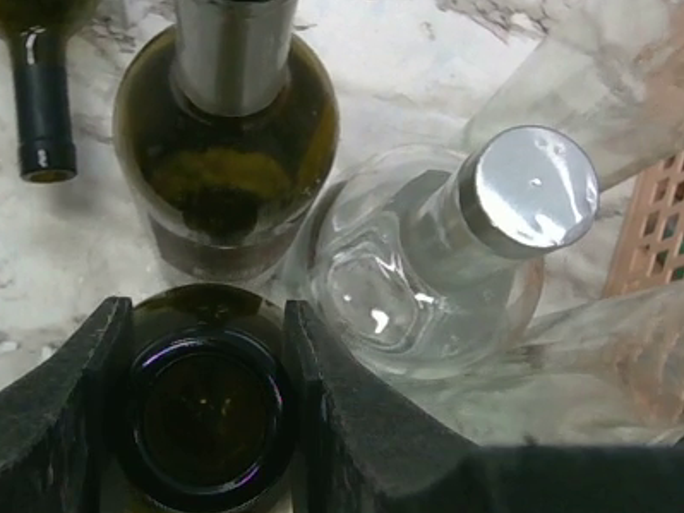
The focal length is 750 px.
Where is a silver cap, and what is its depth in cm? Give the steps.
Location: (523, 191)
Edge pixels: (484, 240), (577, 146)
Size in pixels = √((577 - 484)² + (240 - 146)²) = 132 px
Physical size ≈ 3.4 cm
Distance = focal length · physical size / size in pixels = 750 · 3.4 / 132 = 19.3 cm
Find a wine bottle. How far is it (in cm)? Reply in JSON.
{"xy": [206, 422], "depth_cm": 11.5}
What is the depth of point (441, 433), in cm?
8.2
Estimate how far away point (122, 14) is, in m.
0.45
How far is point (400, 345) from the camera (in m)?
0.28
